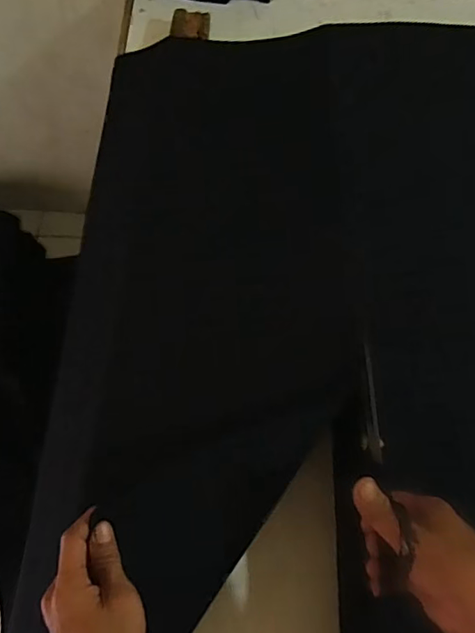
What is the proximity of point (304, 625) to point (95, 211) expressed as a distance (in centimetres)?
58.4

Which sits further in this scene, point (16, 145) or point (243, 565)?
point (16, 145)

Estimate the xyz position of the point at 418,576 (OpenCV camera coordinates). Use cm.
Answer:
(13.4, 19.4, 39.8)

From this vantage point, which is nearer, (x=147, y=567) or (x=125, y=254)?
(x=147, y=567)

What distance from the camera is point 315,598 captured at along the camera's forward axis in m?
0.57

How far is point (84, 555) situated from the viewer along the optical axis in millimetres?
433

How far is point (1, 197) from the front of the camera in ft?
5.33

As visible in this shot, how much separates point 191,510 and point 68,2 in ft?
3.37

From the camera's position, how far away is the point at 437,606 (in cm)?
39.3

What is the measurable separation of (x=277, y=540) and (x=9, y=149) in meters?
1.36

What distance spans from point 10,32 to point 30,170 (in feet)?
1.59

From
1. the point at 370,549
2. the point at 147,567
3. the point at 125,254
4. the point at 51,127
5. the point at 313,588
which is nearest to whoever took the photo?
the point at 370,549

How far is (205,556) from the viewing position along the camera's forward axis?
52.3 cm

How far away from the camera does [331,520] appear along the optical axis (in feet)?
1.95

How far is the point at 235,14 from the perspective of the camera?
0.93m

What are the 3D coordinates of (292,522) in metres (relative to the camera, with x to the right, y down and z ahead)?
(0.061, 0.233, 0.595)

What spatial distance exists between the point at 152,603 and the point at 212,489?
12.0 centimetres

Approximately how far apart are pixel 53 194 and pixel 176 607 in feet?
4.58

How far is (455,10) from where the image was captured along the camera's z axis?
40.80 inches

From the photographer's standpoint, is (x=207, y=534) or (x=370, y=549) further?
(x=207, y=534)

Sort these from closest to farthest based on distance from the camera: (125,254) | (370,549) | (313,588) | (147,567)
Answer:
(370,549) < (147,567) < (313,588) < (125,254)

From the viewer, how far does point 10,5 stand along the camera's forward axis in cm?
102.9

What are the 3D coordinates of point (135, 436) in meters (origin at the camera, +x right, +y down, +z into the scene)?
(-0.110, 0.127, 0.542)
